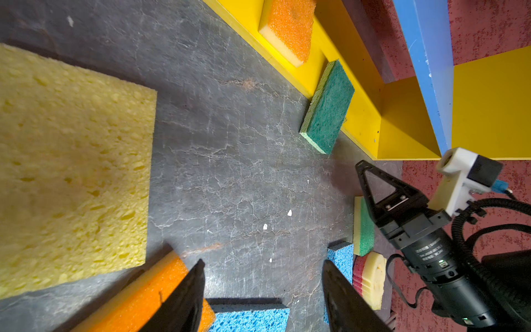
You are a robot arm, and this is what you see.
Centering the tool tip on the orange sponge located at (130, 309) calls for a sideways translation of 90 millimetres left.
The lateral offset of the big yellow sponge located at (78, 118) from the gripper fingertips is 110 millimetres left.
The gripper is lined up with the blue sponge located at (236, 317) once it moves 26 millimetres left and 128 millimetres down.
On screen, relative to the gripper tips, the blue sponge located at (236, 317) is lower.
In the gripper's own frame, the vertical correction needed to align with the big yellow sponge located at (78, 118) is 61 millimetres up.
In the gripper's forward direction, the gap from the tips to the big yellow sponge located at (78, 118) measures 52 millimetres.
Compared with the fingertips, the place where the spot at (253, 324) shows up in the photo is lower.
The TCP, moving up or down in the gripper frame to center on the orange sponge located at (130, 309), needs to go 51 millimetres down.
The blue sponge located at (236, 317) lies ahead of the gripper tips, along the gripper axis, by 44 millimetres.
